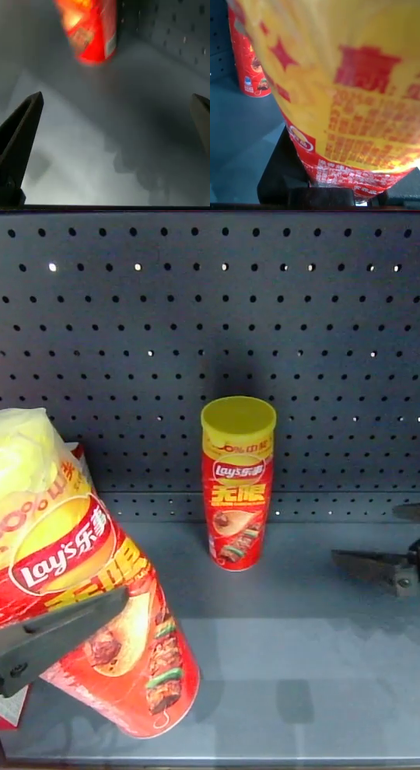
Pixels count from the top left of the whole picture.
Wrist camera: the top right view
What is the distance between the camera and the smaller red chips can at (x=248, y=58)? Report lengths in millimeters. Estimated at 288 millimeters.
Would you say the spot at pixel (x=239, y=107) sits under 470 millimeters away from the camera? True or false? True
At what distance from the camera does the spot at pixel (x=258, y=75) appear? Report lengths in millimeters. The camera is 317 millimeters from the spot at pixel (x=258, y=75).
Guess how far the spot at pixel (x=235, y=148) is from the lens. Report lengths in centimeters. About 28.5 centimeters from the camera.
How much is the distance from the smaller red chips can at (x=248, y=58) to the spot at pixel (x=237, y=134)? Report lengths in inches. Just about 4.7 inches.
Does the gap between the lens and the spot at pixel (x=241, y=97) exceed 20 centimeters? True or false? True
